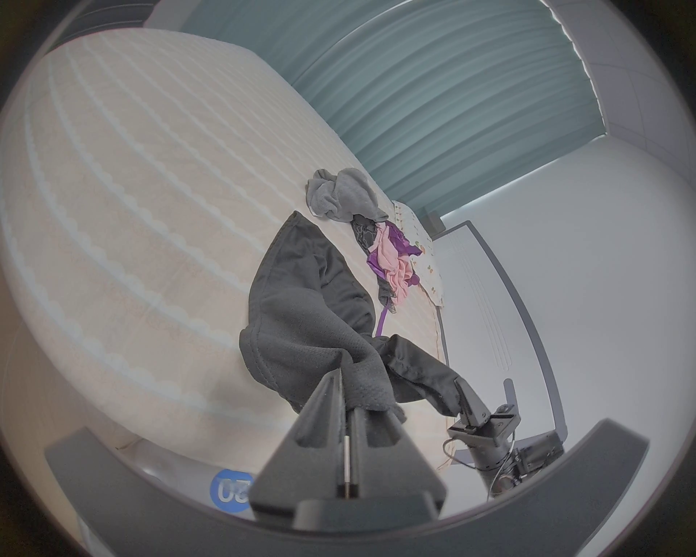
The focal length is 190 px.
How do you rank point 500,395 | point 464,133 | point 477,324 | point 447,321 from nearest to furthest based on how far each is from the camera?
1. point 500,395
2. point 477,324
3. point 447,321
4. point 464,133

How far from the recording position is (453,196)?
1498 millimetres

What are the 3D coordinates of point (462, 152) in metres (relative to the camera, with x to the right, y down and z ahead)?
(0.940, -1.036, 1.209)

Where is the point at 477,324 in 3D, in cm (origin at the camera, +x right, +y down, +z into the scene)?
(64.3, 22.4, 80.2)

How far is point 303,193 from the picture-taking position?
44.1 centimetres

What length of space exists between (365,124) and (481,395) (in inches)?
72.50

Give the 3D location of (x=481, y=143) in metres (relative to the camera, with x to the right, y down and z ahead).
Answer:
(1.091, -1.098, 1.111)

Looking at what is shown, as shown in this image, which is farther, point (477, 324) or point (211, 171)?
point (477, 324)

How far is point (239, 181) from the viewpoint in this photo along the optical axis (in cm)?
29.1

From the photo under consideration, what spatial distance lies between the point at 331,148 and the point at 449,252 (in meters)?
1.018

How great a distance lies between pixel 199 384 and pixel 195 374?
11 mm

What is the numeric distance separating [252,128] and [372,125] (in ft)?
4.111

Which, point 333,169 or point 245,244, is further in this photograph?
point 333,169

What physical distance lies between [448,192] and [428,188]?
0.191 meters

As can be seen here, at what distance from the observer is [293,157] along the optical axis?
476 mm

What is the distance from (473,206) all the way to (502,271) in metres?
0.828

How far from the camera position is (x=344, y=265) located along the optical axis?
1.397 feet

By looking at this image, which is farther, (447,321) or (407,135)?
(407,135)

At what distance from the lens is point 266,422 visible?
18.2cm

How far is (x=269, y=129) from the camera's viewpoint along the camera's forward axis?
17.01 inches

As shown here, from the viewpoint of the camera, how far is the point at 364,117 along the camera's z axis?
3.874 ft

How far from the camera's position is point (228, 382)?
6.82 inches

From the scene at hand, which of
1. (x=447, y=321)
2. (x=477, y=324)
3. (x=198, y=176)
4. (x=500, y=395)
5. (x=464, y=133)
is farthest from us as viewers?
(x=464, y=133)
